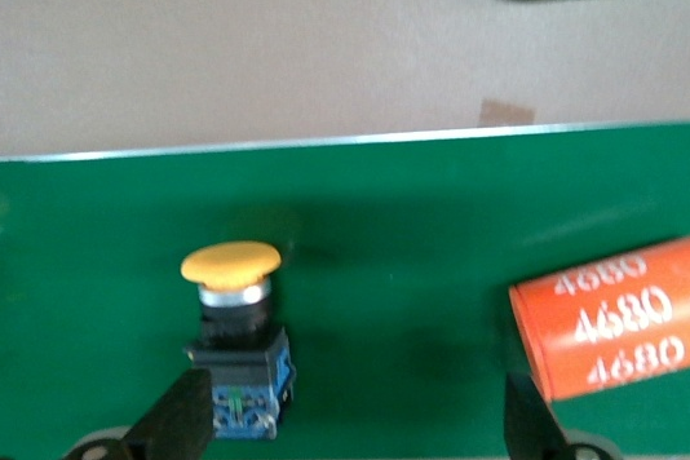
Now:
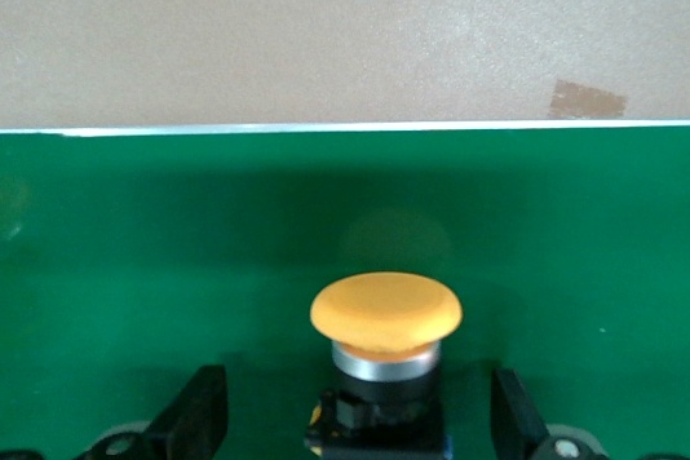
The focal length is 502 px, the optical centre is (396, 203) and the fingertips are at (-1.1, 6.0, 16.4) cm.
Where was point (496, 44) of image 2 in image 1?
[436, 75]
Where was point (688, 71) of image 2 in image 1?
[579, 89]
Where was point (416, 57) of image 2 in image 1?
[378, 87]
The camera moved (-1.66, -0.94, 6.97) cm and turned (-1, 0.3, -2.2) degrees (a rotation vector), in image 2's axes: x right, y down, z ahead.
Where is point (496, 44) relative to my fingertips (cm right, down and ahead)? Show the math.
In image 1: (436, 75)
Lens distortion: small
Without the rotation = (436, 75) rotated by (1, -0.3, 2.2) degrees = (439, 67)
Disparity in x = 439 − 496 = -57 px
Pixels from centre = 439 − 396 = 43 px
Depth = (focal length × move right − pixels from centre × move ahead) / disparity = (502 × (-1.66) − 43 × 6.97) / (-57) = (-833.32 − 299.71) / (-57) = -1133.03 / (-57) = 19.9 cm
Right of the camera = (x − centre x) × depth / focal length = (496 − 396) × 19.9 / 502 = 4.0 cm
Down from the camera = (y − centre y) × depth / focal length = (44 − 203) × 19.9 / 502 = -6.3 cm
Offset = (right, down, depth) − fingertips = (4.0, -6.3, 19.9) − (-1.1, 6.0, 16.4) = (5.1, -12.3, 3.5) cm
If I closed now, would that point be between the fingertips? no
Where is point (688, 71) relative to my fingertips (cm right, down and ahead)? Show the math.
In image 1: (579, 89)
Lens distortion: small
Without the rotation = (579, 89) rotated by (1, -0.3, 2.2) degrees = (581, 87)
Disparity in x = 581 − 688 = -107 px
Pixels from centre = 581 − 396 = 185 px
Depth = (focal length × move right − pixels from centre × move ahead) / disparity = (502 × (-1.66) − 185 × 6.97) / (-107) = (-833.32 − 1289.45) / (-107) = -2122.77 / (-107) = 19.8 cm
Right of the camera ≈ 11.7 cm
Down from the camera ≈ -5.3 cm
Offset = (right, down, depth) − fingertips = (11.7, -5.3, 19.8) − (-1.1, 6.0, 16.4) = (12.8, -11.3, 3.4) cm
If I closed now, would that point be between the fingertips? no
